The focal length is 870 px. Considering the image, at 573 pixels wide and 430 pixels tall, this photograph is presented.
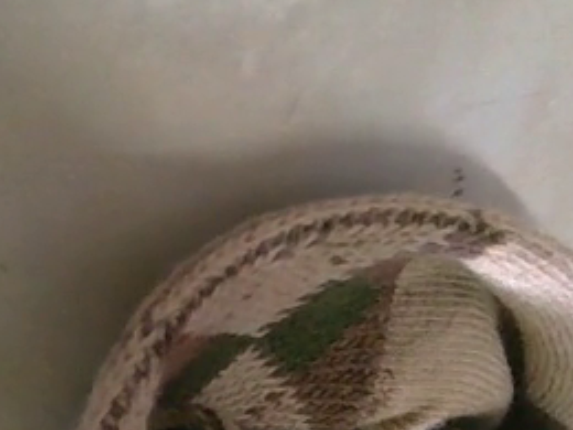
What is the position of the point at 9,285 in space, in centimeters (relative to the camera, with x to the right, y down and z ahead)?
(-2.4, 0.6, 7.3)

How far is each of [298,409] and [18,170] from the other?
0.133 ft

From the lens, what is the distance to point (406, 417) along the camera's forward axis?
0.097 m

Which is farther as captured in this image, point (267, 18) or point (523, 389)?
point (523, 389)

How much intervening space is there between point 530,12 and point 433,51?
1.0cm

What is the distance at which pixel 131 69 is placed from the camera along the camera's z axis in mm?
65

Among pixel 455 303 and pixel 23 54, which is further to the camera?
pixel 455 303

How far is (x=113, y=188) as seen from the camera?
72 mm

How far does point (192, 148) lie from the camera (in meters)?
0.073

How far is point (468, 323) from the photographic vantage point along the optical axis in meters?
0.098

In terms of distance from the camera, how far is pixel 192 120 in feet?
0.234

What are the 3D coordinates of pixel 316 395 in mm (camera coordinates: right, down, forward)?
(3, 19, 91)

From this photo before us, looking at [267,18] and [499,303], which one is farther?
[499,303]

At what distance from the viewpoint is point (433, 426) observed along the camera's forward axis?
0.101 m

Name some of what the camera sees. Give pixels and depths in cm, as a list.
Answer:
- argyle sock [351,382]: 9.3 cm

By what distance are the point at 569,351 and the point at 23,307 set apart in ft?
0.207

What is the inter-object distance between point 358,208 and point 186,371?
22 mm

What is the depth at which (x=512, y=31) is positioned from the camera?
0.084 m
